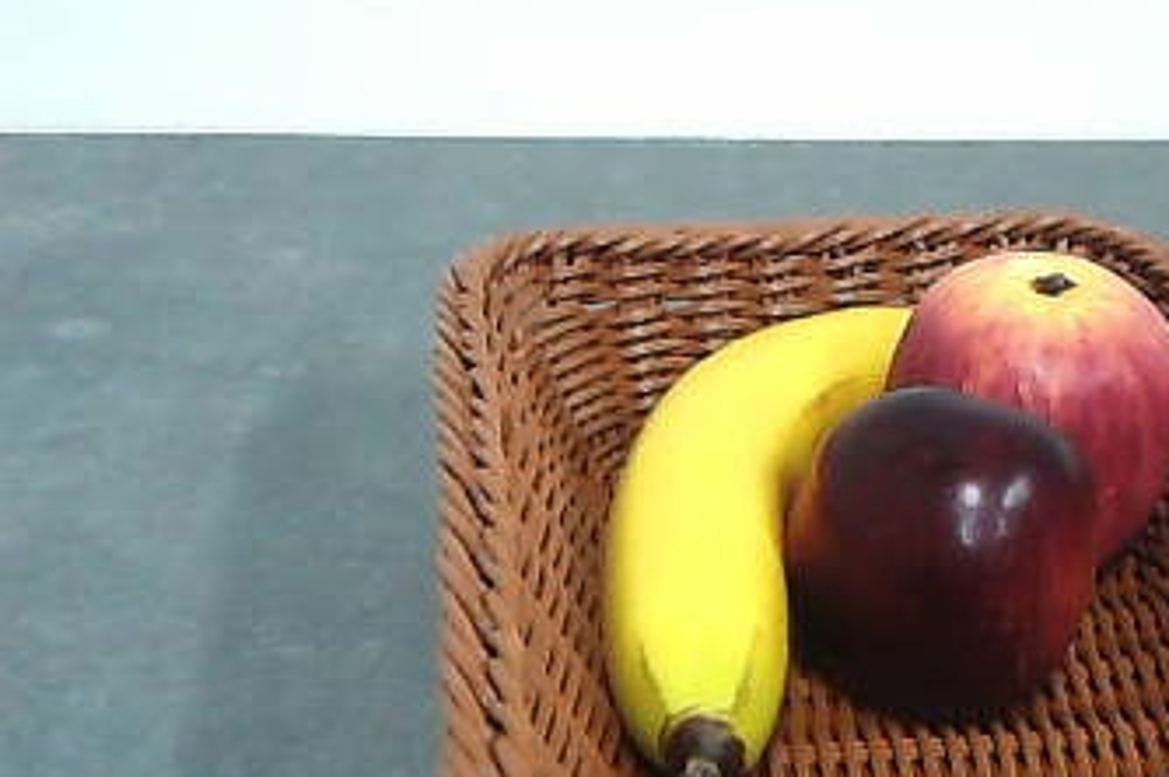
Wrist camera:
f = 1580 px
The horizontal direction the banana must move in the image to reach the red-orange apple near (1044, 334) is right.
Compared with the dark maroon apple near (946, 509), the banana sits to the left in the photo.
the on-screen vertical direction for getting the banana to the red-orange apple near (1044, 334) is up
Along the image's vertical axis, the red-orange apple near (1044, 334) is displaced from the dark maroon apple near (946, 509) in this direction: up.
